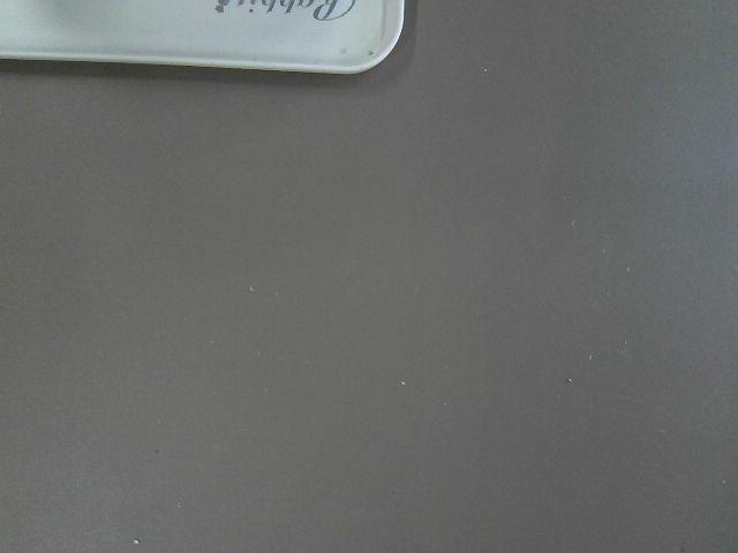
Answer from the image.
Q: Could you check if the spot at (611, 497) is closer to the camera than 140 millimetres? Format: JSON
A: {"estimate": false}
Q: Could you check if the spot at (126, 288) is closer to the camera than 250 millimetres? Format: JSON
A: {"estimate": false}
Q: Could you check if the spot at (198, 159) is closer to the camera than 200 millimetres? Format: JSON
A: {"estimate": false}
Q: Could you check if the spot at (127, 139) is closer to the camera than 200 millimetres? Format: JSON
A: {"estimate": false}
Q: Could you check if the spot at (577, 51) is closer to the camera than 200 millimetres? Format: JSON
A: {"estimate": false}
